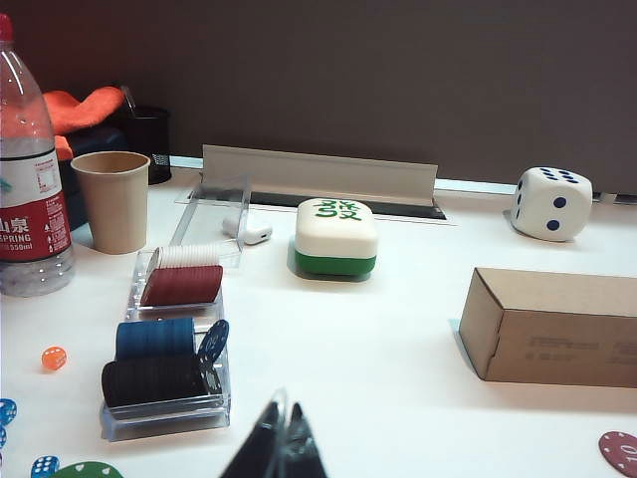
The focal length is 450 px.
Measured sideways from the fingers, the position of the red chip at (618,445) is 0.21 metres right.
Measured sideways from the fingers, the position of the paper cup at (111,176) is 0.20 metres left.
Measured sideways from the fingers, the position of the box at (535,328) is 0.16 metres right.
